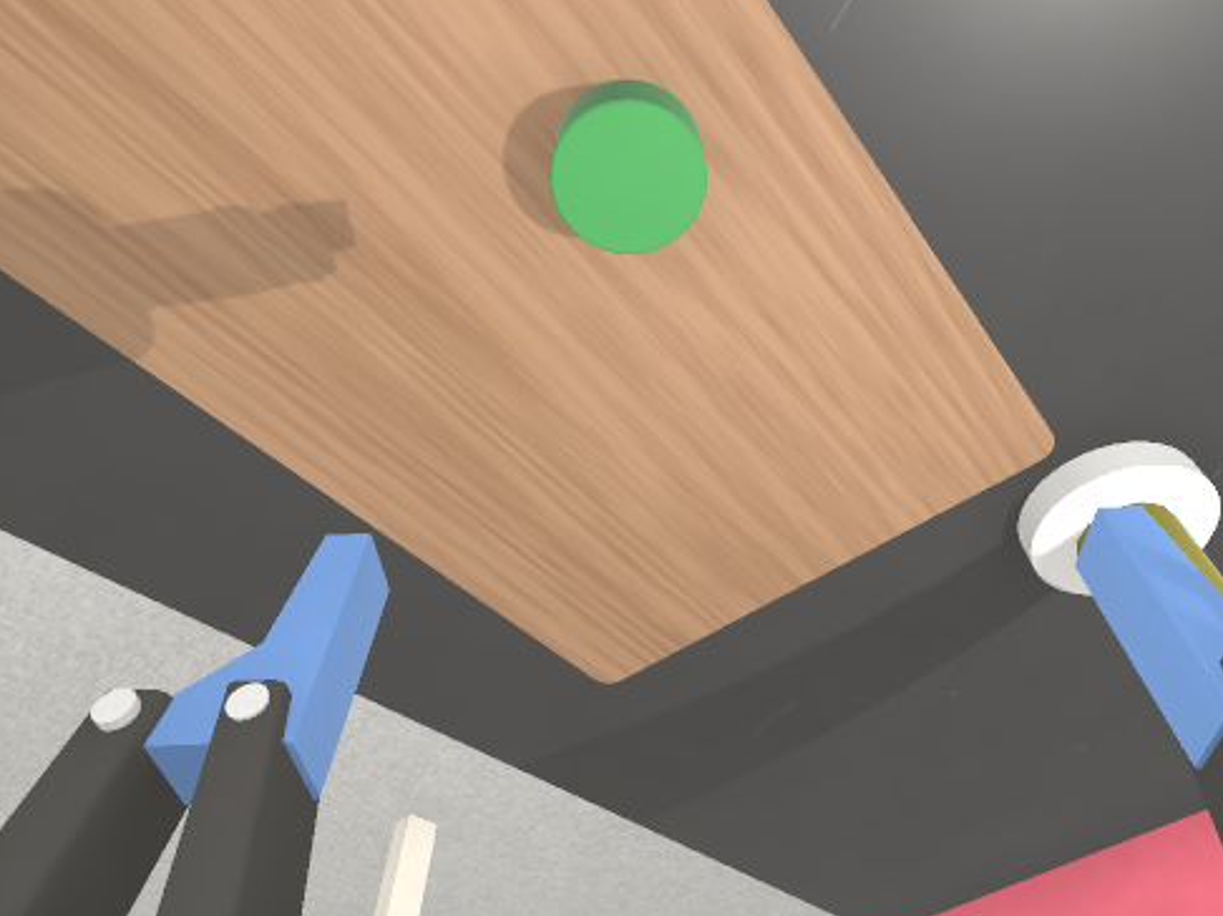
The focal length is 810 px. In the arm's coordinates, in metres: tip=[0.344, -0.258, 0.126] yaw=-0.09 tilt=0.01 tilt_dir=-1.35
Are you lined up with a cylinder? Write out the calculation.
Cylinder: pixel (627, 167)
Going straight down, the gripper lands at: (678, 142)
Error right in the image: about -0.018 m
Error up in the image: about -0.008 m
Image right, in the arm's axes = (cos(yaw), sin(yaw)) = (cos(-0.09), sin(-0.09)) = (0.996, -0.090)
Image up, in the arm's axes = (-sin(yaw), cos(yaw)) = (0.090, 0.996)
Move = error right * image right + error up * image up = -0.018 * (0.996, -0.090) + (-0.008) * (0.090, 0.996) = (-0.019, -0.006) m
New position = tip + move = (0.344, -0.258) + (-0.019, -0.006) = (0.325, -0.264) m
Length of the move = sqrt((-0.019)^2 + (-0.006)^2) = 0.01992 m
Lined up (within 0.02 m)? 0.01992 < 0.02, so yes
